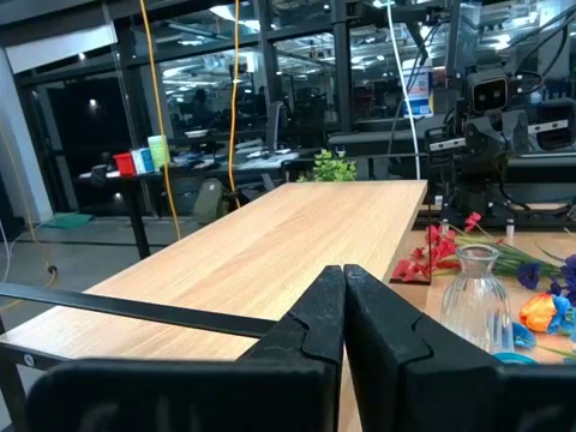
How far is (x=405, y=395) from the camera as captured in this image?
0.057 meters

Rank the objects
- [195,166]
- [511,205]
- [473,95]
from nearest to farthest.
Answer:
[473,95] < [511,205] < [195,166]

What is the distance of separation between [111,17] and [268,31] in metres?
1.455

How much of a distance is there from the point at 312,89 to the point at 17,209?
3238mm

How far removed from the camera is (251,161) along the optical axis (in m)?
2.295

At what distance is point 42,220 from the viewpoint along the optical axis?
168.70 inches

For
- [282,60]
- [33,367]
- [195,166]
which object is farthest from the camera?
[282,60]

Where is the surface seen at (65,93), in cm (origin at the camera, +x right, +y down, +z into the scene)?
(-230.3, -127.4, 405.6)

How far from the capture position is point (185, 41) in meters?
3.624

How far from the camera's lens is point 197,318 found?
219mm

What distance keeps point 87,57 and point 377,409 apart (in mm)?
4588

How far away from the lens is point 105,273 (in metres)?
2.896

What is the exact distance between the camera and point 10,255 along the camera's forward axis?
355.2 cm

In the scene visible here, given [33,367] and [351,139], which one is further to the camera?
[351,139]

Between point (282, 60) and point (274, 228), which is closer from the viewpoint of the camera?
point (274, 228)

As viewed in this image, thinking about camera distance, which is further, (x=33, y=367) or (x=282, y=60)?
(x=282, y=60)

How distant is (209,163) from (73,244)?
211.2 cm

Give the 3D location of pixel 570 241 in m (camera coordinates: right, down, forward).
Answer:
(0.451, 0.041, 0.603)

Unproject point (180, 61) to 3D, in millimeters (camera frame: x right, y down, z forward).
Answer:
(-1009, -1452, 3681)

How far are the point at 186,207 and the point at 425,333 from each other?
411.3 centimetres

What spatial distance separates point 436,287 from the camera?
51.9cm

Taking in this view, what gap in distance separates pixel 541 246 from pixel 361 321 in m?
0.646

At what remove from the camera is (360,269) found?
4.12 inches
